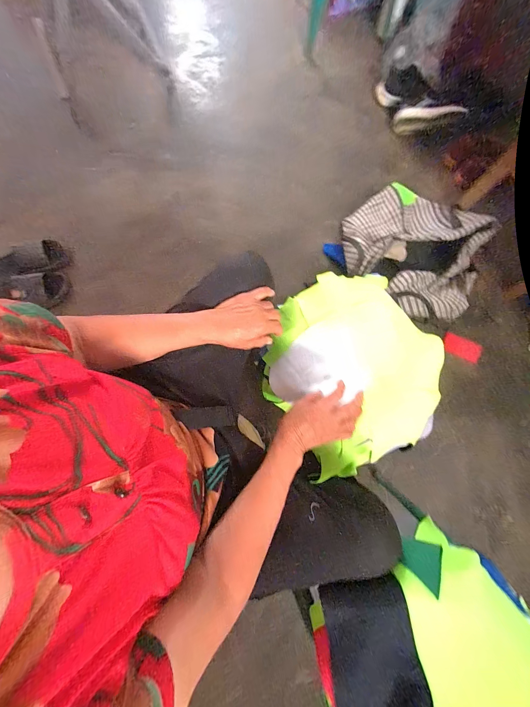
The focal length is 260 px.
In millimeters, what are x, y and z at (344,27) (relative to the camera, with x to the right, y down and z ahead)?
(327, -1333, 1077)

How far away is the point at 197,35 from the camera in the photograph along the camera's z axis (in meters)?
1.034

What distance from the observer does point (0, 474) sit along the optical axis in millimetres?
159

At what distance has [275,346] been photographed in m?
0.565

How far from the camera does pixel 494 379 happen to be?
34.83 inches

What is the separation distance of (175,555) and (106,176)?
1.283 m

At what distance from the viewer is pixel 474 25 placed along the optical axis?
902 mm

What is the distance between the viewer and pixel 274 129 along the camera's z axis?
3.405 ft

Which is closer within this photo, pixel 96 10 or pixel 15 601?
pixel 15 601

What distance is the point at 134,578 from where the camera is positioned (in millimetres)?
203

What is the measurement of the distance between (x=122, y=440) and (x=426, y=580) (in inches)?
18.48

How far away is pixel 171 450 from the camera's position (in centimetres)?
32.0

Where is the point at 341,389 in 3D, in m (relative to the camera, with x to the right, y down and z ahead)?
(0.125, 0.060, 0.431)

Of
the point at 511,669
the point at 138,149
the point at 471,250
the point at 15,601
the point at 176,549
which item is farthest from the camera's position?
the point at 138,149

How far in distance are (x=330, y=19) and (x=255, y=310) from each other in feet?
4.827

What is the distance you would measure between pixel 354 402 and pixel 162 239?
0.938 m

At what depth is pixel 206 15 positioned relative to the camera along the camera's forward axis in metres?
1.012

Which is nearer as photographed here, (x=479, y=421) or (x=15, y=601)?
(x=15, y=601)

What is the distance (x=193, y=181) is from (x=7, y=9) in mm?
892

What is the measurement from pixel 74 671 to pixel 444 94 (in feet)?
5.367

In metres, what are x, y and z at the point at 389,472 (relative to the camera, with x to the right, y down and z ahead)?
(0.408, 0.391, 0.863)

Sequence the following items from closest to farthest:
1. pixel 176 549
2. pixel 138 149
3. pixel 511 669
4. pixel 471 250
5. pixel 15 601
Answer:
1. pixel 15 601
2. pixel 176 549
3. pixel 511 669
4. pixel 471 250
5. pixel 138 149
